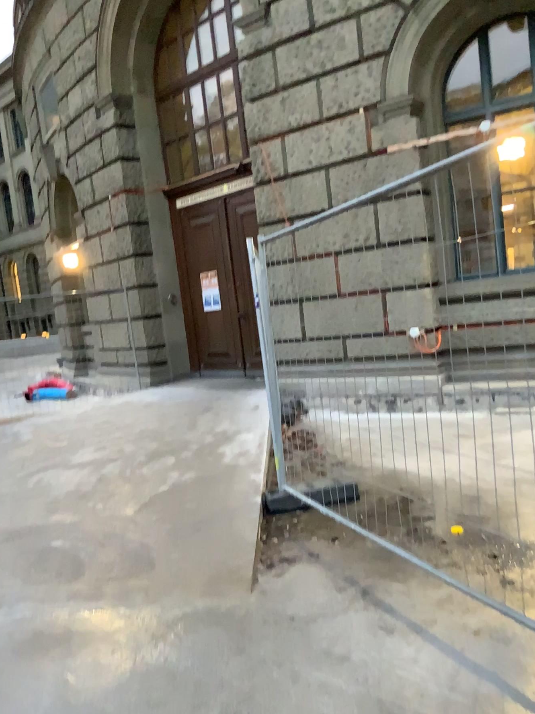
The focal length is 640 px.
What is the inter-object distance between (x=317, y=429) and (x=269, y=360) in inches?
30.8

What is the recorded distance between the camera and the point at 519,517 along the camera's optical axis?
2.43 m

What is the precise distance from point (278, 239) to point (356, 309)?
987mm

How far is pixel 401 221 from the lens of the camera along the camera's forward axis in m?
2.92

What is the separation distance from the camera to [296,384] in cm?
424

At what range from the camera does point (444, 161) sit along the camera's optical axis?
2532 millimetres

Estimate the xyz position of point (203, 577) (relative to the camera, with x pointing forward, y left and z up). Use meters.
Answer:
(3.53, 0.36, -1.22)

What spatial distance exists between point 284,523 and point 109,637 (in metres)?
1.66

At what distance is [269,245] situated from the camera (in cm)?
425

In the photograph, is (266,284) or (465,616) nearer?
(465,616)

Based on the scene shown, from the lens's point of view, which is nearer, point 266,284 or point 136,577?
point 136,577

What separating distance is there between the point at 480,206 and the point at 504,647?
174cm

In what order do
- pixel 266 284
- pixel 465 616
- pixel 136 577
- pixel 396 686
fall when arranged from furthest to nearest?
1. pixel 266 284
2. pixel 136 577
3. pixel 465 616
4. pixel 396 686

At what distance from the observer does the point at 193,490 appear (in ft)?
16.2

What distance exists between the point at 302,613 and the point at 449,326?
1507 mm

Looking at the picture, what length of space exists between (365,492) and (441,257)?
149 cm

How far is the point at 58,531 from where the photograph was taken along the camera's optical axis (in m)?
4.45

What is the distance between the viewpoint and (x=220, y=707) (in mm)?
2343

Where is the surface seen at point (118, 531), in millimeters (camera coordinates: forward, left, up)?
(4328, 1006, -1183)

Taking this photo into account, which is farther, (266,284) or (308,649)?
(266,284)

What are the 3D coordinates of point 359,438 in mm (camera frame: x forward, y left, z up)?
(3540, -511, -452)

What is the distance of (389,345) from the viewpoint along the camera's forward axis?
3.13 m

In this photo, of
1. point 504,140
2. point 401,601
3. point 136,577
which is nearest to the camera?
point 504,140
